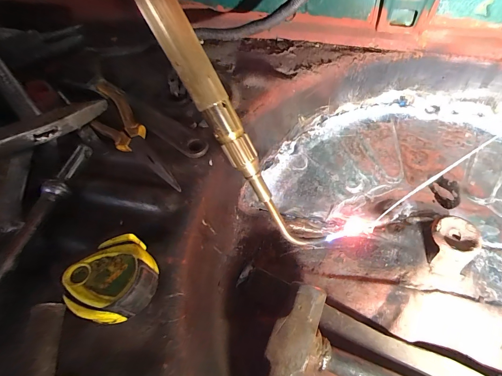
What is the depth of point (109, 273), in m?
0.228
